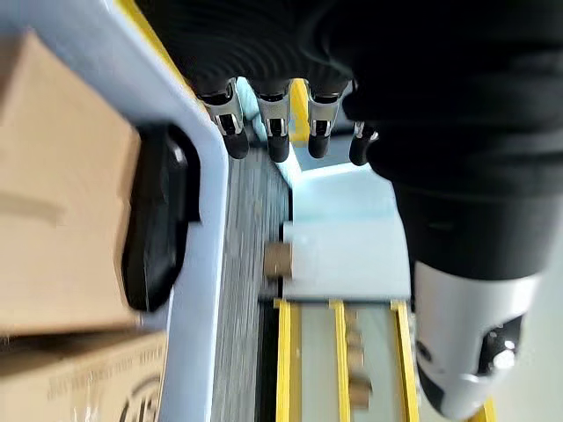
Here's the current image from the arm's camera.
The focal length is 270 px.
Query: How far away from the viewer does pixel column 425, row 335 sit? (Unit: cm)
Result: 12 cm
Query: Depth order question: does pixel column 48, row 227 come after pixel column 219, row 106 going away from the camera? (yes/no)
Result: Yes
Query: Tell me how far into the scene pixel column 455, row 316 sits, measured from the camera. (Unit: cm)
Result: 9 cm
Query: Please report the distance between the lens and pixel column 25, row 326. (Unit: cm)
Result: 18 cm
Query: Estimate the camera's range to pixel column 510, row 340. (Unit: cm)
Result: 10 cm
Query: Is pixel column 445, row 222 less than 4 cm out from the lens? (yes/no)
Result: No
